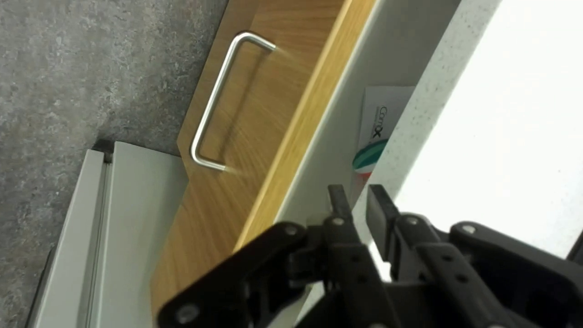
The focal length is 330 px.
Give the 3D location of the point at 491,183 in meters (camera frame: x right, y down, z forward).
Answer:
(0.139, 0.014, 0.234)

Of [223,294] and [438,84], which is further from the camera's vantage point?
[438,84]

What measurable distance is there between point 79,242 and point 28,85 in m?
0.54

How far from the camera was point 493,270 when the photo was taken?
0.11 meters

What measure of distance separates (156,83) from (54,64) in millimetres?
236

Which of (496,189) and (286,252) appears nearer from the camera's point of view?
(286,252)

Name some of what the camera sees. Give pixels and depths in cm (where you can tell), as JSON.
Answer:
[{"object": "countertop", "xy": [510, 136], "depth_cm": 22.4}, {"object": "handle", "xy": [212, 102]}]

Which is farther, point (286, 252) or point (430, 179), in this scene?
point (430, 179)

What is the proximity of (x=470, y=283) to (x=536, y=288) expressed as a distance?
3.0 cm

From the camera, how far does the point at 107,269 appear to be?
1.642 ft

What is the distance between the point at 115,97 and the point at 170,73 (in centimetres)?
15.7

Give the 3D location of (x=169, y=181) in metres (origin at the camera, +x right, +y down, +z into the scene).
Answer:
(-0.302, 0.043, 0.819)

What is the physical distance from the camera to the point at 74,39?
0.82m

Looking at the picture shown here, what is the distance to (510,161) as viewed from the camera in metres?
0.23

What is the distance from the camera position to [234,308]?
0.286ft

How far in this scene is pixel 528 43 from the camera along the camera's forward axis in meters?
0.20

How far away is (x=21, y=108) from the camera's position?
0.84m

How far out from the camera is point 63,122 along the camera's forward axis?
884 millimetres
